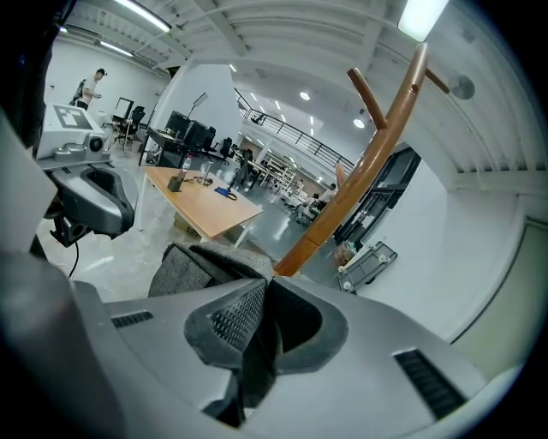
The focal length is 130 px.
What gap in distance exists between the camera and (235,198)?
1449 mm

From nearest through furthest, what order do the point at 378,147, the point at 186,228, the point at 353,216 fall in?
1. the point at 378,147
2. the point at 186,228
3. the point at 353,216

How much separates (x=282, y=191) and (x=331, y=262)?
120.10 inches

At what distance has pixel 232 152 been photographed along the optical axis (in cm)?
485.7

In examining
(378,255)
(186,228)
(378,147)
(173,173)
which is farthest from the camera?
(378,255)

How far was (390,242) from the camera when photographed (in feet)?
5.822

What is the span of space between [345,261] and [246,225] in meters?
2.459

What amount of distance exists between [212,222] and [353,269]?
8.439 ft

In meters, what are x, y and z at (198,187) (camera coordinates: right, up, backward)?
(-0.735, 0.293, -1.158)

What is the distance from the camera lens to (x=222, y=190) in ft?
4.563

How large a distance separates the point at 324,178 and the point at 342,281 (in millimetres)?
3723

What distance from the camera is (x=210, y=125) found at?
11.592 ft

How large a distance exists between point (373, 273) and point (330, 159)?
424.4 centimetres

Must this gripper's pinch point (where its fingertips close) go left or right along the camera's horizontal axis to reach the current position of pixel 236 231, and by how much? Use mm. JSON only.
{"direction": "left", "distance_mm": 529}

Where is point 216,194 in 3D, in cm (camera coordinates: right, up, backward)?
(-58.9, 23.8, -127.3)

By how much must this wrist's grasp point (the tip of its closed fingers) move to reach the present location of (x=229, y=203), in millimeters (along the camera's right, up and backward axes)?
(-430, 191, -1170)

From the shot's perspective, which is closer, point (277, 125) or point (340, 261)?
point (340, 261)

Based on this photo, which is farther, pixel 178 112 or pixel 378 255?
pixel 178 112

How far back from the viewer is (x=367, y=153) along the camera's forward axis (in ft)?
0.443

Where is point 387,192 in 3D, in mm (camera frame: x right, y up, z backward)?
(3314, 715, -3006)

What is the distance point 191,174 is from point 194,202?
574mm

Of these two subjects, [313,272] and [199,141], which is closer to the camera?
[313,272]

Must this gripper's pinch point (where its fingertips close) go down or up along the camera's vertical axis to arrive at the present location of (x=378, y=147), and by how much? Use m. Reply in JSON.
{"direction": "up", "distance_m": 0.142}

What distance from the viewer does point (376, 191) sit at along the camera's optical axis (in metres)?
3.595

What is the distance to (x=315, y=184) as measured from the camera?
474.3 centimetres

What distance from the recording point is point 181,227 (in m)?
1.507

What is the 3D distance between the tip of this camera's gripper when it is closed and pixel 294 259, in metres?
0.095
